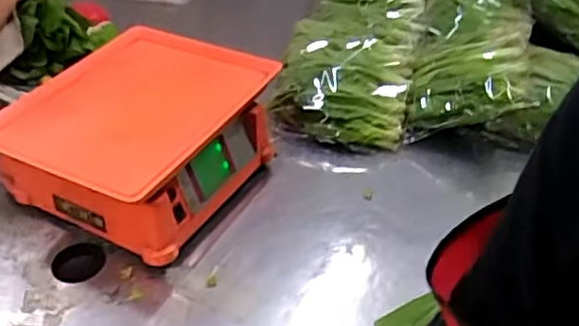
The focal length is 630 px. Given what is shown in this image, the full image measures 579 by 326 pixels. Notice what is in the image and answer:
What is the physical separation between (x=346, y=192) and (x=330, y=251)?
4.79 inches

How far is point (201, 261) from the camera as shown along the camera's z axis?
689mm

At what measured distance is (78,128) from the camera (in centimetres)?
74.4

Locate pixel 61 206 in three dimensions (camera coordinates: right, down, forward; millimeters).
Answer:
(-258, 49, 709)

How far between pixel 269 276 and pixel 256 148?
0.176 m

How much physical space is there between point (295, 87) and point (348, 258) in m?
0.259

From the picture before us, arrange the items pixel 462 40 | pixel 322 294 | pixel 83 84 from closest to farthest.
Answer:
pixel 322 294
pixel 83 84
pixel 462 40

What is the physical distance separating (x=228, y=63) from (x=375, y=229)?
0.266 m

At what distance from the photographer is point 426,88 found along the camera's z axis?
2.752 ft

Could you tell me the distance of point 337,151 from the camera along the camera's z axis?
830 millimetres

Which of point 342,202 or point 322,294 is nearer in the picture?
point 322,294

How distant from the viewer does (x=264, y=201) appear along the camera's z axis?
77.0 cm

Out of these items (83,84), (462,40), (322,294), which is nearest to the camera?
(322,294)

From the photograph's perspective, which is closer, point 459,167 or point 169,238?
point 169,238

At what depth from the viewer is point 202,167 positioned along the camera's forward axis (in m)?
0.716

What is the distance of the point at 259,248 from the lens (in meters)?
0.697

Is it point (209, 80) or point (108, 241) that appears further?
point (209, 80)

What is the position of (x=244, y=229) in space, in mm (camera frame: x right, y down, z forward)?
(-52, 77, 728)

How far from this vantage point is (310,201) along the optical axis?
771mm

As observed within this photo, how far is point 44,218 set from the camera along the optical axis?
28.70 inches

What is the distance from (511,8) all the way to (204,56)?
0.467 m

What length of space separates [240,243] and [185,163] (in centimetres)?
11.4

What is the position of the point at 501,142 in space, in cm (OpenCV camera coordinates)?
(28.0, -2.7, 83.4)
